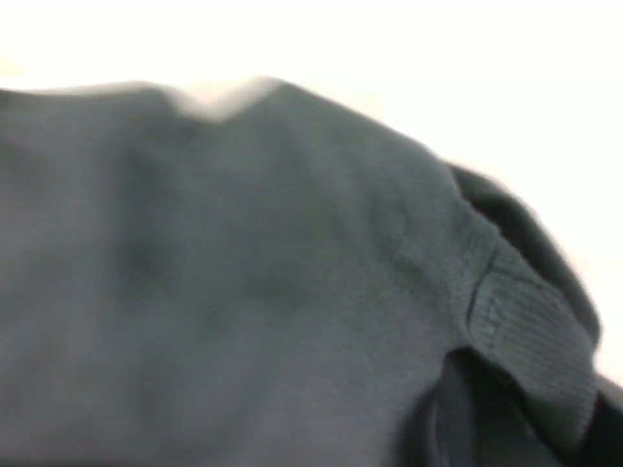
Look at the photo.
<question>What's the range from the camera to the point at (x=505, y=392)? Round it. Spell it out.</question>
<answer>four inches</answer>
<question>Depth estimate for the point at (x=355, y=392), please. Round it. Spell it out.</question>
<answer>nine inches</answer>
<question>Work out how far the point at (x=13, y=44) is from the camera's viewpoint. Round it. Spell it out.</question>
<answer>ten inches</answer>
<question>What's the camera's distance to the point at (x=4, y=181)? Round it. Spell it out.</question>
<answer>nine inches</answer>
<question>Tell me the distance from the viewpoint to the point at (x=218, y=113). Round it. Spell it out.</question>
<answer>nine inches</answer>
